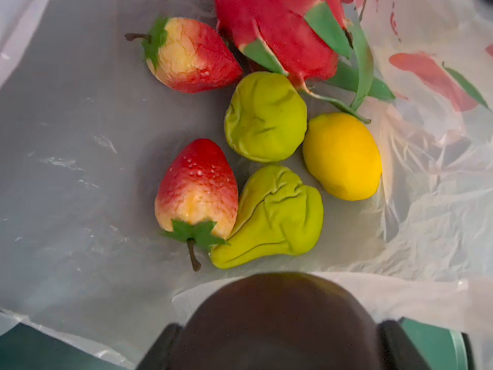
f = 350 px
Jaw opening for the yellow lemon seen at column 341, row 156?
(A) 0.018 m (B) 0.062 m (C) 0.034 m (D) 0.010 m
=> B
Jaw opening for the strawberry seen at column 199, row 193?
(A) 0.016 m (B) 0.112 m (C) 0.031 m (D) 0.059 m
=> D
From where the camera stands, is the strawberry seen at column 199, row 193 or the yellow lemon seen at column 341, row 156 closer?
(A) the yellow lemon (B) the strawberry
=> B
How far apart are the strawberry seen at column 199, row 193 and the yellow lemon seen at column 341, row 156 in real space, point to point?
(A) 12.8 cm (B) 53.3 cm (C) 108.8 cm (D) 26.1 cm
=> A
